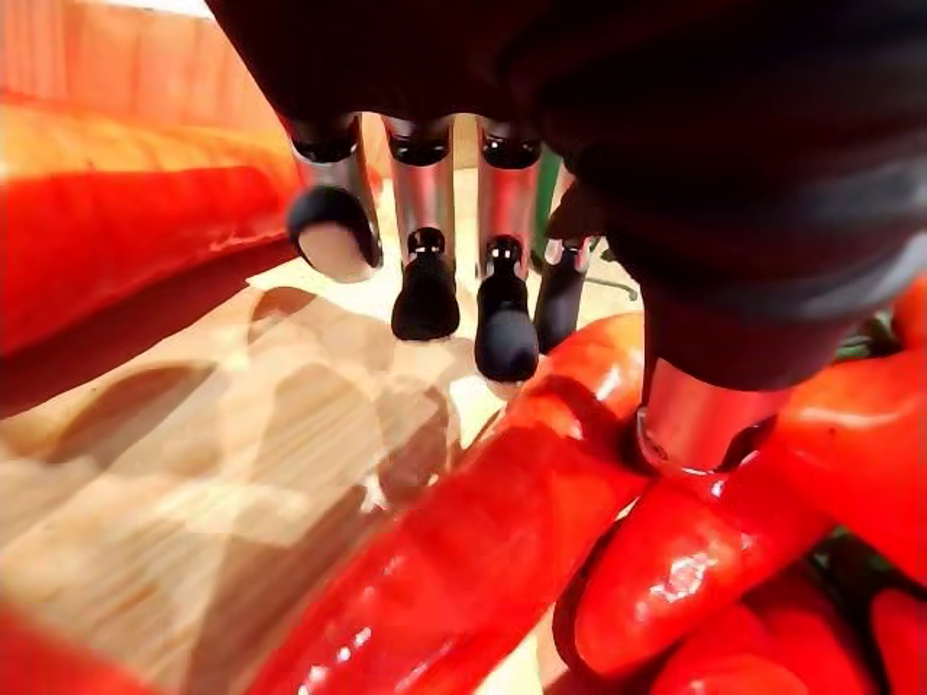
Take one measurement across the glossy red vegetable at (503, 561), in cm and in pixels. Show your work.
Real size ≈ 4.1 cm
Edge pixels: (431, 490), (548, 605)
Apparent size = √((548 − 431)² + (605 − 490)²) = 164 px
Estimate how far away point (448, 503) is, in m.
0.113
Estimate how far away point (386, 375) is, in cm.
18.5
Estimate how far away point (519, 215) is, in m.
0.128
